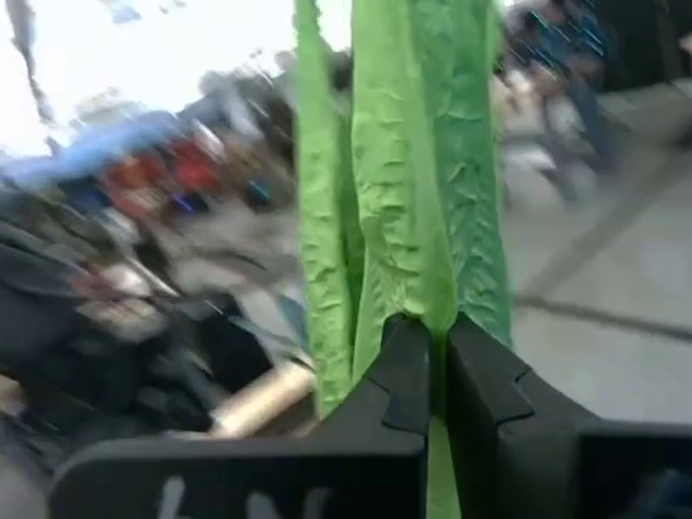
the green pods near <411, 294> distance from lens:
0.100 metres
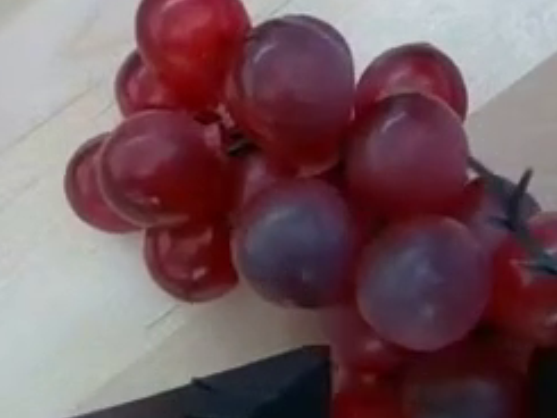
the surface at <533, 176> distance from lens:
0.142 metres
